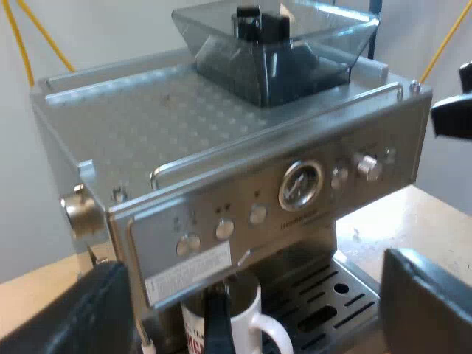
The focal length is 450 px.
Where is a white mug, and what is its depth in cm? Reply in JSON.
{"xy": [248, 321], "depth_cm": 42.5}
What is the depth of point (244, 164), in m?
0.314
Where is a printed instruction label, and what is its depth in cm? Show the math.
Position in the image: (179, 276)
Opposite edges: (147, 292), (229, 251)
Apparent size = √((229 - 147)² + (292 - 251)²) = 92 px
Real size ≈ 6.8 cm
Distance = focal length · real size / apparent size = 450 · 6.8 / 92 = 33.3 cm
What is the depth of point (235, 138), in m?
0.337
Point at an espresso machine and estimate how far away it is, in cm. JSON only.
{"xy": [209, 161], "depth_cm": 31.0}
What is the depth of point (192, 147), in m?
0.330
